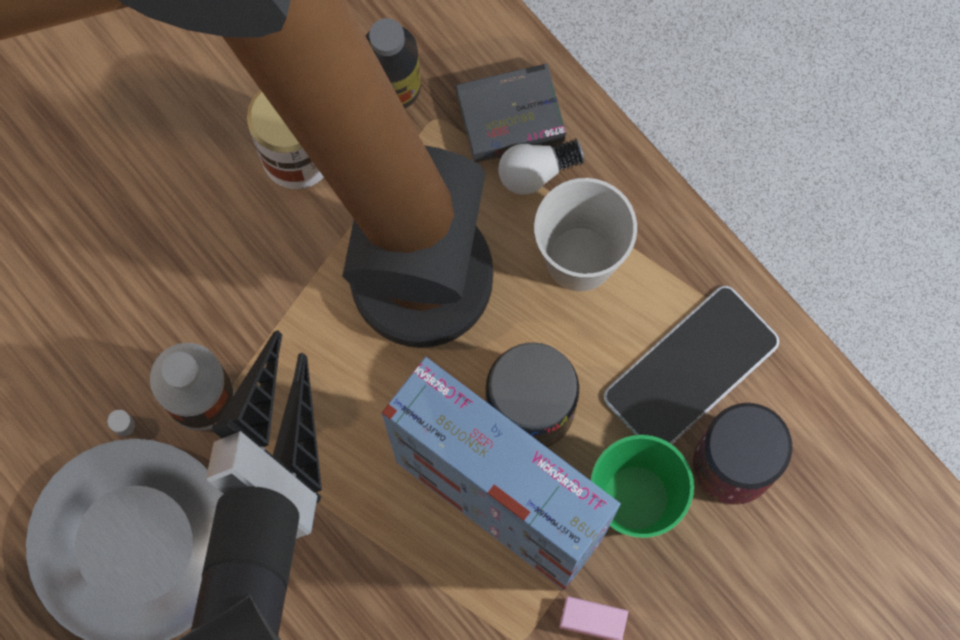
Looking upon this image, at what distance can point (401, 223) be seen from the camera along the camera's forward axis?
5.035ft

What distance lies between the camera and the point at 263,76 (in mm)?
1231

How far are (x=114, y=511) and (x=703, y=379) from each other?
1.768 ft

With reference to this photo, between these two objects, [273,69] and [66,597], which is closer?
[273,69]

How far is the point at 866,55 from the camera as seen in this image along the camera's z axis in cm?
258.2

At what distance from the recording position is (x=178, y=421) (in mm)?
1792

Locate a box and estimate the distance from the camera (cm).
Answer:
(510, 112), 184.9 cm

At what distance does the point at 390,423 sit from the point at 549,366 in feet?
0.643

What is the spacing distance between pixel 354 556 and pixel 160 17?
78.1 cm

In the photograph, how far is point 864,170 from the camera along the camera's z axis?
254.9 cm

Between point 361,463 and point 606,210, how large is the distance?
0.314m

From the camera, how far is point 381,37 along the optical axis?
175.6 centimetres

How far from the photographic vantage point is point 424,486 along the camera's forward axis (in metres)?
1.805

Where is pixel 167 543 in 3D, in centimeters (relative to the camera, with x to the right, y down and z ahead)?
(-27.7, 19.8, 179.2)

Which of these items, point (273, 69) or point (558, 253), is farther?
point (558, 253)

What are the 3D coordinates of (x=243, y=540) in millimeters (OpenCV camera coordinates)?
(-156, 146, 1337)

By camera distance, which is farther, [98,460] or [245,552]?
[98,460]

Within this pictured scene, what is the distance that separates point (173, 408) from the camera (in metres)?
1.728
